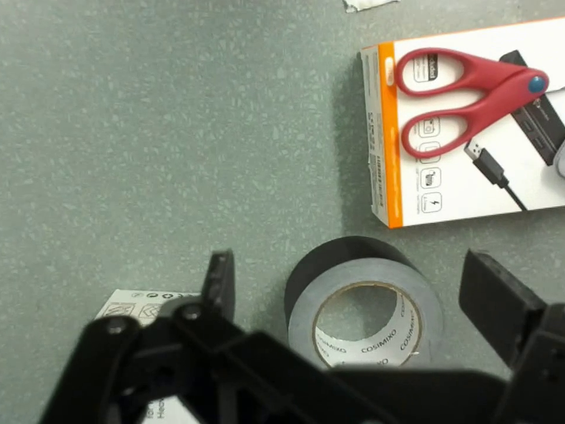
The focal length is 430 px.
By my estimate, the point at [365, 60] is 31.7 cm from the camera.
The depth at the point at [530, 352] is 9.4 cm.
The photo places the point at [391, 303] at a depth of 37.6 cm.
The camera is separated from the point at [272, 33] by 32.0 cm.
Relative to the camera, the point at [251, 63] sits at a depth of 32.4 cm.
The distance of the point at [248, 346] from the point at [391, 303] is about 30.4 cm.
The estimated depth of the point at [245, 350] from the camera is 9.2 cm.
